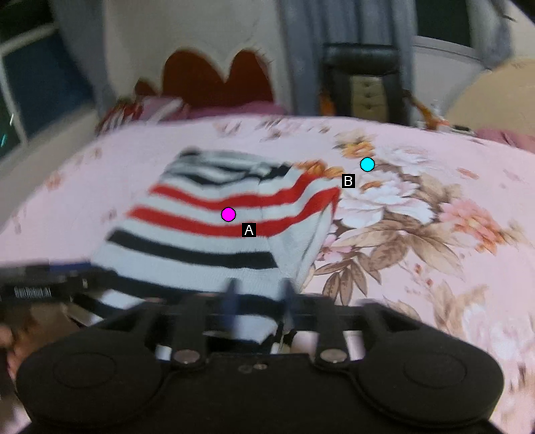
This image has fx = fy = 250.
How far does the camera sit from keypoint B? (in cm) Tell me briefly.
The depth is 36.0 centimetres.
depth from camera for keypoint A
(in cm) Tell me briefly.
Estimated at 25.4 centimetres.
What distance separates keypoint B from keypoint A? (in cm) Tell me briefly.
The distance is about 24.2 centimetres.
